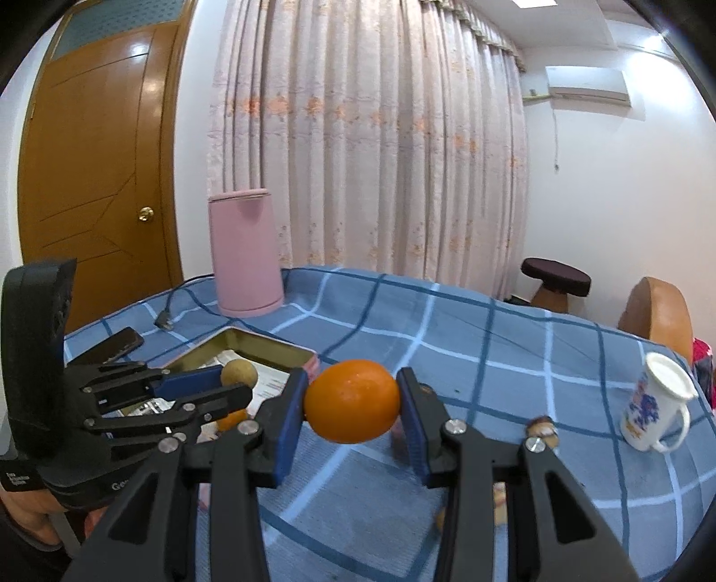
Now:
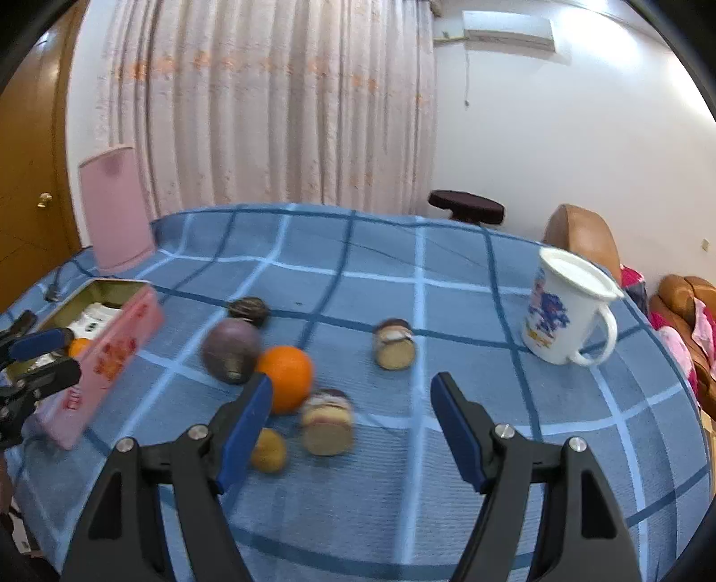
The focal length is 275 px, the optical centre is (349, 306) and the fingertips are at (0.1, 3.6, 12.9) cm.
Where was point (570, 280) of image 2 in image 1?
[665, 385]
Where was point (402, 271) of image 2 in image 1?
[534, 364]
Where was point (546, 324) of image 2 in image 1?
[642, 419]
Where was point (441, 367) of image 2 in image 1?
[564, 453]
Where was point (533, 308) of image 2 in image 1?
[634, 405]
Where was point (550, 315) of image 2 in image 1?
[646, 413]
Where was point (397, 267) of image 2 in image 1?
[530, 360]
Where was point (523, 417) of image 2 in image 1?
[617, 493]
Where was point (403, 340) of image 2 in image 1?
[553, 435]
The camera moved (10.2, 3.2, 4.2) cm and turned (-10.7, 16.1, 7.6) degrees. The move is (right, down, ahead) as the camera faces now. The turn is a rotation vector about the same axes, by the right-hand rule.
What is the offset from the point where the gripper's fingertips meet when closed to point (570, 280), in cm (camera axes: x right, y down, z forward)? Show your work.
Same point in image 1: (665, 385)
Lens distortion: too large to triangulate
Estimated depth ≈ 18.1 cm
Right of the camera ≈ 19.3 cm
Down from the camera ≈ -2.3 cm
From the fingertips = (right, down, depth) - fingertips = (19.3, -2.3, 18.1) - (0.1, 3.6, 12.9) = (19.2, -5.9, 5.2) cm
Between the fingers? no
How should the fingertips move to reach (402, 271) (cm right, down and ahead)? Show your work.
Same point in image 1: (534, 364)
Lens distortion: too large to triangulate
Estimated depth ≈ 35.7 cm
Right of the camera ≈ 7.0 cm
Down from the camera ≈ -4.7 cm
From the fingertips = (right, down, depth) - fingertips = (7.0, -4.7, 35.7) - (0.1, 3.6, 12.9) = (6.9, -8.3, 22.8) cm
Between the fingers? no
